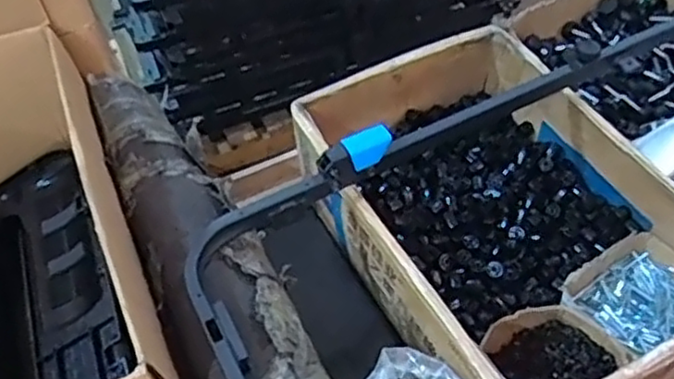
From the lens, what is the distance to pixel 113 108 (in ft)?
3.082

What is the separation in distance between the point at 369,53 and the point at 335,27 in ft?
0.512

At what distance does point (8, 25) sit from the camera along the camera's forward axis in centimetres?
91.5

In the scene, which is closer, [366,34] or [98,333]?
[98,333]

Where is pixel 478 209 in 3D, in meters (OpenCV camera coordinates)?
(0.193, 0.027, 0.946)

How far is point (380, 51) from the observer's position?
2120mm

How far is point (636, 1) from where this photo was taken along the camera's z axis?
3.823 ft

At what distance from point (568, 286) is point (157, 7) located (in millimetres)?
1179

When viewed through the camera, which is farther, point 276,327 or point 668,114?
point 668,114

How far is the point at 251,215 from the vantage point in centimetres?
77.4

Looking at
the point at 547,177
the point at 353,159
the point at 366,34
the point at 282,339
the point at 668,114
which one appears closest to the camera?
the point at 282,339

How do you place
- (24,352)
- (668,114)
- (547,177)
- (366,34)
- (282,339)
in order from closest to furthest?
(282,339)
(24,352)
(547,177)
(668,114)
(366,34)

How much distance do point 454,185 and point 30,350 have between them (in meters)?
0.574

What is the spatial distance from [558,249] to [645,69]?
1.409 ft

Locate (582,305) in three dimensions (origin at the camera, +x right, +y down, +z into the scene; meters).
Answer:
(0.303, 0.143, 0.851)

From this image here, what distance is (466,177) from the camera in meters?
0.985

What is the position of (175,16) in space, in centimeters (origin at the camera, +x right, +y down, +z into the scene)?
(-36.4, -39.2, 161.3)

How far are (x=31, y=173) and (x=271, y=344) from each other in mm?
526

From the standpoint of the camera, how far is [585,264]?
84.2 cm

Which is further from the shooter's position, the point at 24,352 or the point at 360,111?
the point at 360,111

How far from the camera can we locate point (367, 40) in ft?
6.720

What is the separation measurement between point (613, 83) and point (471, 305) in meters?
0.476

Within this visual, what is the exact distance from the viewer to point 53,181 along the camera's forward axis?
1.006 m
